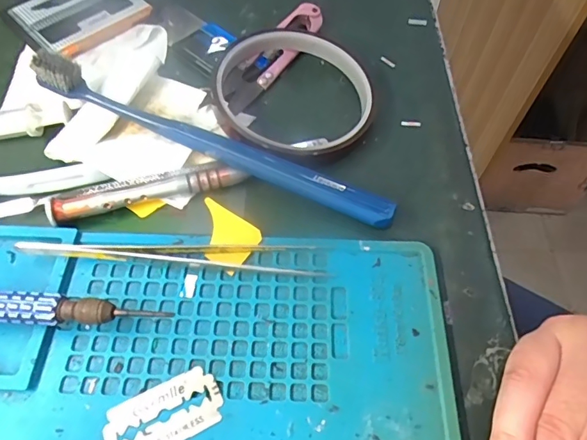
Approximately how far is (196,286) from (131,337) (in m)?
0.033

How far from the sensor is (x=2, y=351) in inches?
7.17

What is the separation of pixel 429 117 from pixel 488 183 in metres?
0.899

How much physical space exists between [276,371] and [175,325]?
0.046m

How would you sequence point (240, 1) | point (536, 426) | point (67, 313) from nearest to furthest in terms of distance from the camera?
1. point (536, 426)
2. point (67, 313)
3. point (240, 1)

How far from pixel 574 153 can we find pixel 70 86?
0.991 metres

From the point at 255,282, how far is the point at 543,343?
0.118 m

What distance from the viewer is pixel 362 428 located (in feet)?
0.552

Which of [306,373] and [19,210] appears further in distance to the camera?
[19,210]

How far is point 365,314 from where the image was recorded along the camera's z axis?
0.190 m

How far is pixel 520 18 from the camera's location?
953 millimetres

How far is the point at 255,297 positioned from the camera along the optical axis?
19.5cm

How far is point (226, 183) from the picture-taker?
0.221m

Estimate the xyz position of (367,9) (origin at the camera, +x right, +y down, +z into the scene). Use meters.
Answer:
(0.050, -0.140, 0.305)

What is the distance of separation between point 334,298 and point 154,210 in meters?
0.095

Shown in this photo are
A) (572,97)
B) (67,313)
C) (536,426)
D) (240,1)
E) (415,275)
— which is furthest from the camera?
(572,97)

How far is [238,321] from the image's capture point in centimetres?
18.9

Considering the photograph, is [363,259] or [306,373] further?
[363,259]

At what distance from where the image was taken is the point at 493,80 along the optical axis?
123.8 centimetres

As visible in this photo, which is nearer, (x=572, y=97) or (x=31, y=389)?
(x=31, y=389)

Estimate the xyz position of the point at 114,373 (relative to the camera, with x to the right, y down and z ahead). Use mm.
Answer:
(-70, 60, 178)

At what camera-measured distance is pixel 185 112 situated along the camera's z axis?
0.807ft

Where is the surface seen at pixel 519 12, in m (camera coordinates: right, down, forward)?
(0.458, -0.421, 0.926)
